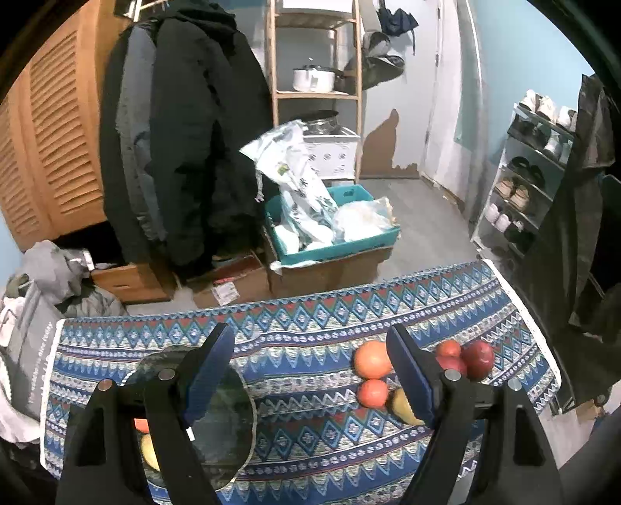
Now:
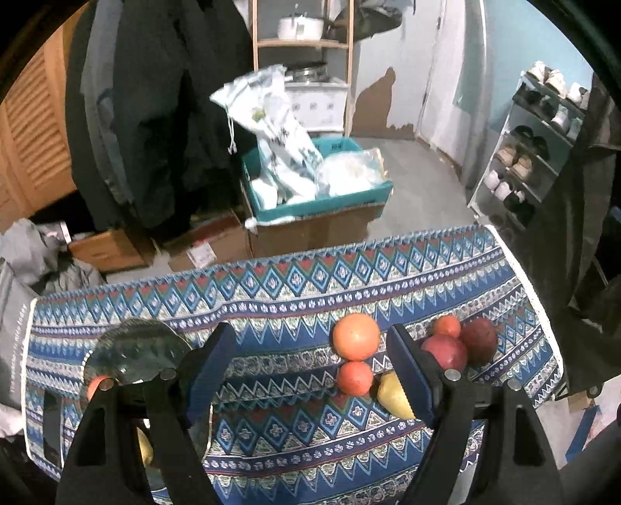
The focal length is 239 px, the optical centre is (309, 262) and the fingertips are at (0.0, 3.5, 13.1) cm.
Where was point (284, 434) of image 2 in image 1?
[315, 440]
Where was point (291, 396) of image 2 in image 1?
[321, 410]
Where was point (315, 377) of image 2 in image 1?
[339, 394]
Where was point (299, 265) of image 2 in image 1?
[324, 303]
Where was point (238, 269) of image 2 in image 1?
[272, 306]
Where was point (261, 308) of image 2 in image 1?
[293, 338]
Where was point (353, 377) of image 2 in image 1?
[370, 392]
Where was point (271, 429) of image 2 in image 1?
[304, 437]
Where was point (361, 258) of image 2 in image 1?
[375, 296]
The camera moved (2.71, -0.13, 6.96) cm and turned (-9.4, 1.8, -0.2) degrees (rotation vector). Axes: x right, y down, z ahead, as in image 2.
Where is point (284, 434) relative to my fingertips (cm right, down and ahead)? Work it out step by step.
Match in image 1: (315, 440)
Lens distortion: too large to triangulate
Depth ≈ 22.1 cm
Right of the camera ≈ -2.8 cm
Down from the camera ≈ 19.7 cm
From the fingertips = (right, down, depth) - fingertips = (-2.8, 19.7, 22.1) - (0.0, 3.5, 13.1) = (-2.8, 16.2, 9.0) cm
Is that point where the fingertips would close? no
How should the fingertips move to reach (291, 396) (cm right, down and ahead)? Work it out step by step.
Match in image 1: (321, 410)
Lens distortion: too large to triangulate
Depth ≈ 25.5 cm
Right of the camera ≈ -2.1 cm
Down from the camera ≈ 16.3 cm
From the fingertips = (right, down, depth) - fingertips = (-2.1, 16.3, 25.5) - (0.0, 3.5, 13.1) = (-2.1, 12.8, 12.4) cm
Is that point where the fingertips would close? no
